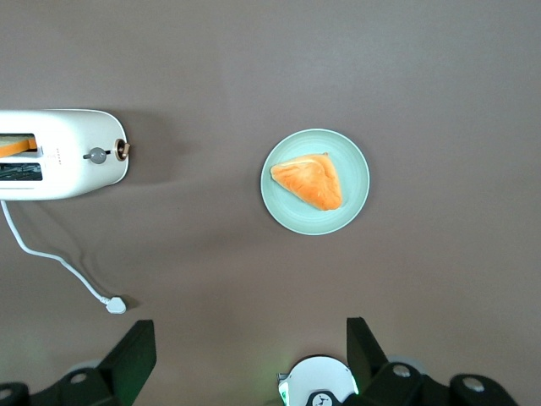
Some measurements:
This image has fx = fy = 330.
To center the gripper on the toaster, go left or right? Answer: left
Tell me the along-axis distance from the gripper's tips to the toaster. No need to be exact. Answer: around 32 centimeters
